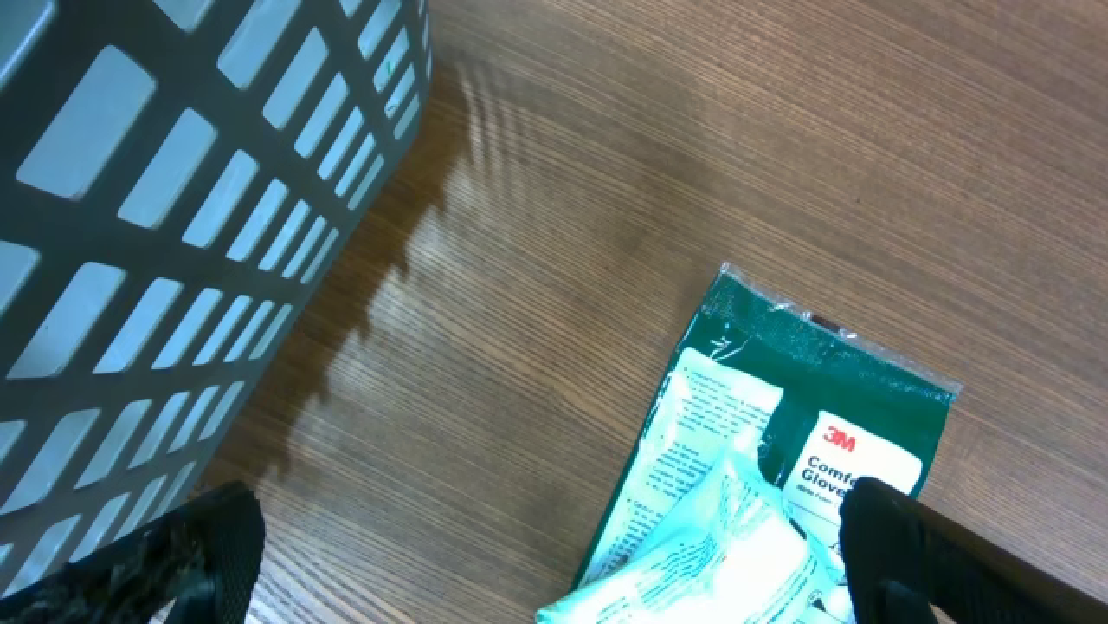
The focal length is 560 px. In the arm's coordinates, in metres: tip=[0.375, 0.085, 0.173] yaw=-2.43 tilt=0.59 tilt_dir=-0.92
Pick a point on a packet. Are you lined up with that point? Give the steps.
Packet: at (783, 390)
Where the gripper would land: (540, 433)
Gap right in the picture ≈ 0.118 m
Gap up in the picture ≈ 0.021 m
Picture right, in the arm's axes = (cos(yaw), sin(yaw)) = (cos(-2.43), sin(-2.43)) = (-0.757, -0.653)
Picture up, in the arm's axes = (-sin(yaw), cos(yaw)) = (0.653, -0.757)
Move = gap right × picture right + gap up × picture up = 0.118 × (-0.757, -0.653) + 0.021 × (0.653, -0.757) = (-0.076, -0.093) m
New position = tip + move = (0.375, 0.085) + (-0.076, -0.093) = (0.299, -0.008) m
Length of the move = √((-0.076)² + (-0.093)²) = 0.120 m
Lined up (within 0.02 m)? 0.120 ≥ 0.02, so no
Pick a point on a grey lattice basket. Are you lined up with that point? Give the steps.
Grey lattice basket: at (210, 118)
Where the gripper would land: (540, 433)
Gap right in the picture ≈ -0.075 m
Gap up in the picture ≈ 0.079 m
Picture right, in the arm's axes = (cos(yaw), sin(yaw)) = (cos(-2.43), sin(-2.43)) = (-0.757, -0.653)
Picture up, in the arm's axes = (-sin(yaw), cos(yaw)) = (0.653, -0.757)
Move = gap right × picture right + gap up × picture up = -0.075 × (-0.757, -0.653) + 0.079 × (0.653, -0.757) = (0.108, -0.011) m
New position = tip + move = (0.375, 0.085) + (0.108, -0.011) = (0.483, 0.074) m
Length of the move = √(0.108² + (-0.011)²) = 0.109 m
Lined up (within 0.02 m)? 0.109 ≥ 0.02, so no
